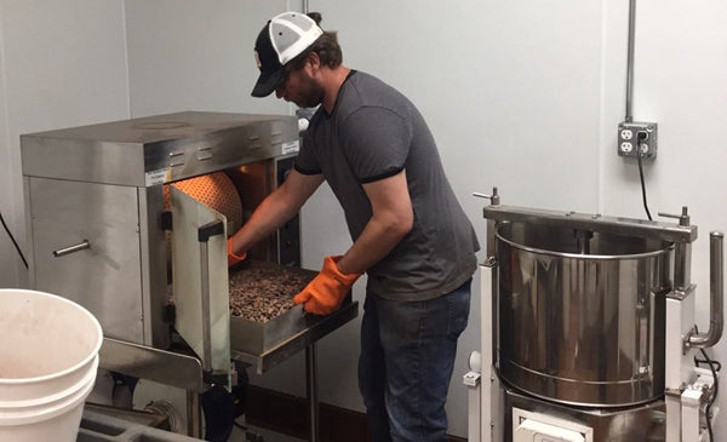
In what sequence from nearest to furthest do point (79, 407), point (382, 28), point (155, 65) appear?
1. point (79, 407)
2. point (382, 28)
3. point (155, 65)

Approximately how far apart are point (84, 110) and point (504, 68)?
5.06 ft

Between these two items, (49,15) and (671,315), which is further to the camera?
(49,15)

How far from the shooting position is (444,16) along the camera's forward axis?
251 centimetres

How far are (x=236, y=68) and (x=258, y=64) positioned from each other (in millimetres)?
887

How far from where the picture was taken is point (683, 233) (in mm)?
1807

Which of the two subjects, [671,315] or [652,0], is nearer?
[671,315]

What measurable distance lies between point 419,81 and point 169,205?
96 centimetres

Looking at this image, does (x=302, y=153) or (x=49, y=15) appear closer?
(x=302, y=153)

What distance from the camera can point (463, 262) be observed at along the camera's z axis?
2.23 m

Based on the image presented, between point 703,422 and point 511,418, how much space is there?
443mm

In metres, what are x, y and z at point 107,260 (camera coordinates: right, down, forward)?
(-0.60, 0.09, 1.99)

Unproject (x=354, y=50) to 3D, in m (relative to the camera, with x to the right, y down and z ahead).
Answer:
(-0.03, -0.54, 2.70)

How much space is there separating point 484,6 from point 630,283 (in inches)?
39.5

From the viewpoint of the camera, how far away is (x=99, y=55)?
10.2 feet

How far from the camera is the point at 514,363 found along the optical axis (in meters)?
1.99

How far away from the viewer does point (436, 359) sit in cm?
221

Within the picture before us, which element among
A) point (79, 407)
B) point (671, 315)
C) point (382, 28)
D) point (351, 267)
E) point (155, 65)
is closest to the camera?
point (79, 407)

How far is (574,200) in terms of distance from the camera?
2408 mm

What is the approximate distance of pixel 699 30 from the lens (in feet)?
7.09

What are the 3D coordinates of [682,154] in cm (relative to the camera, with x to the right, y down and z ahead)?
(84, -18, 224)

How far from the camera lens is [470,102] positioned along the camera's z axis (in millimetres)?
2520

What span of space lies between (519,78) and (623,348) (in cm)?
91
